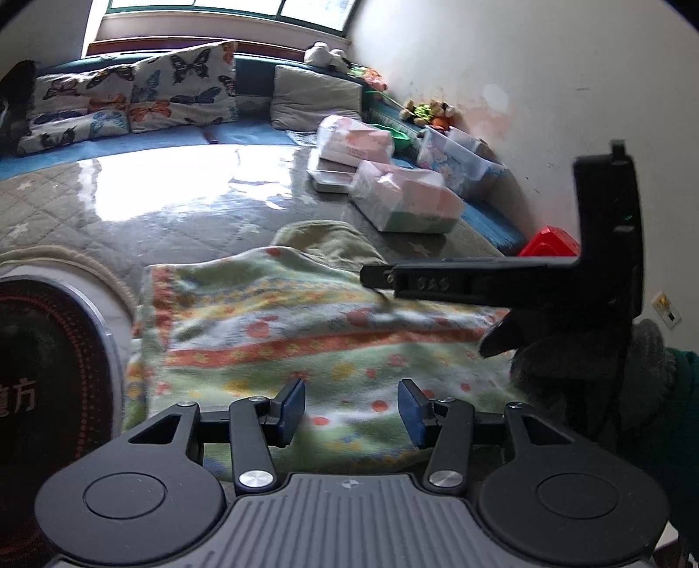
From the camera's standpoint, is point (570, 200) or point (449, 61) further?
point (449, 61)

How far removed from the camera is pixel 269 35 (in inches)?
71.13

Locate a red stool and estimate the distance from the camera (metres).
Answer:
(550, 242), 1.171 metres

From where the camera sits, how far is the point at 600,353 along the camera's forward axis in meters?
0.133

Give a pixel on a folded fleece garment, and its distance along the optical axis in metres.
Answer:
(314, 336), 0.199 metres

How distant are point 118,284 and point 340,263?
18.1 centimetres

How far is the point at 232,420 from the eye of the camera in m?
0.088

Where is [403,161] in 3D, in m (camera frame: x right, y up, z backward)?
(0.278, 0.796, -1.641)

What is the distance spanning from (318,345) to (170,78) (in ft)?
5.703

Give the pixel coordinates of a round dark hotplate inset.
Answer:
(39, 371)

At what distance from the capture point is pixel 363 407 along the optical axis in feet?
0.576

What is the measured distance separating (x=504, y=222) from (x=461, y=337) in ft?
5.132

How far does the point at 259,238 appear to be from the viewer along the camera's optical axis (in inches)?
11.37

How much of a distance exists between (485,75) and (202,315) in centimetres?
207.7

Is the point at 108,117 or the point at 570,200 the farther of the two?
the point at 570,200

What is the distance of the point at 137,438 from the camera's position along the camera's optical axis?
68mm

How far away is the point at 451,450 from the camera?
7.2 centimetres

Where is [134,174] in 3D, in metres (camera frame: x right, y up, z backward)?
(-0.259, 0.158, -0.301)

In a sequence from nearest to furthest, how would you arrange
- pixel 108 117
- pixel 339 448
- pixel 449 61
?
pixel 339 448 → pixel 108 117 → pixel 449 61

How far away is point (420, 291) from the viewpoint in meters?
0.172
